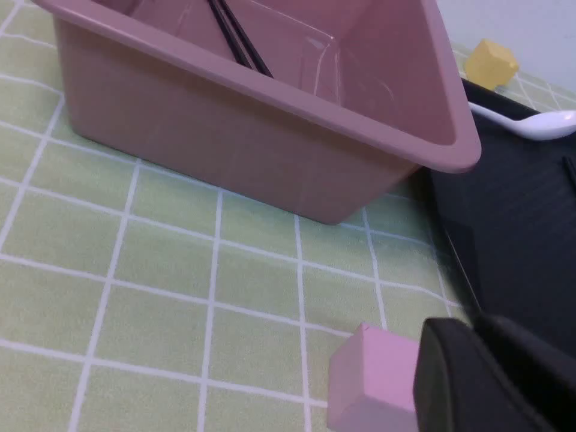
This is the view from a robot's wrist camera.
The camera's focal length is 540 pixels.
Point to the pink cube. (372, 377)
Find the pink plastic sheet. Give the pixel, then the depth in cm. Not found
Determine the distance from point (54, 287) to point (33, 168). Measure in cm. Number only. 7.1
